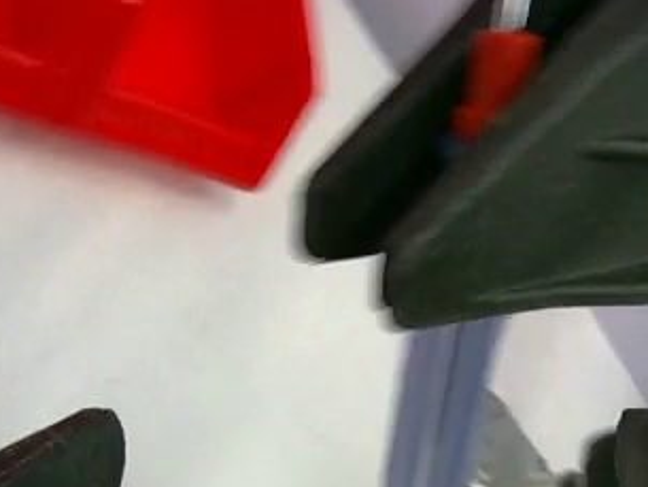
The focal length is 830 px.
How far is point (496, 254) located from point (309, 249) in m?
0.028

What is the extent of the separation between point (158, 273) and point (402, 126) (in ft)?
1.057

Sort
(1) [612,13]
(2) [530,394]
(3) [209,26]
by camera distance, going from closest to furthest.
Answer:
(1) [612,13], (3) [209,26], (2) [530,394]

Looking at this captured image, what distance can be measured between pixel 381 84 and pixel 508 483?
1.037 feet

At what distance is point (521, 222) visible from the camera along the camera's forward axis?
11.0 cm

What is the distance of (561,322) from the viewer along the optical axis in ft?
2.398

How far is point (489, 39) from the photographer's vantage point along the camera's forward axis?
118 mm

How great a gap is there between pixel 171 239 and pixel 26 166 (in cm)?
8.1

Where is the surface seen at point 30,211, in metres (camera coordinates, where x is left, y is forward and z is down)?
(0.131, 0.388, -0.013)

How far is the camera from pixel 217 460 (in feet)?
1.366

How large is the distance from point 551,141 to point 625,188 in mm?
18

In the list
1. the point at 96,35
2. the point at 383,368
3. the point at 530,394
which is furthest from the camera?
the point at 530,394

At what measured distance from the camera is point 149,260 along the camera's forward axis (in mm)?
428

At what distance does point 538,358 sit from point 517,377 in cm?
4.7

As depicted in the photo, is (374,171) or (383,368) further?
(383,368)

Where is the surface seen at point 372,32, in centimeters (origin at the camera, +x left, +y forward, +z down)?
(-4.1, 68.6, -16.7)

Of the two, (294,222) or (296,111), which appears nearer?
(296,111)

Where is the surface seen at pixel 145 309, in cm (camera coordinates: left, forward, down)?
(8.7, 41.5, 3.3)

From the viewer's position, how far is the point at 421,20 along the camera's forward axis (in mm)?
669

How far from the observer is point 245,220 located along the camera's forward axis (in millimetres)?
489

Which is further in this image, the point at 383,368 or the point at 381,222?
the point at 383,368

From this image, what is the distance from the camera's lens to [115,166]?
17.00 inches

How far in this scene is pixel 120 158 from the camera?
43.6 centimetres
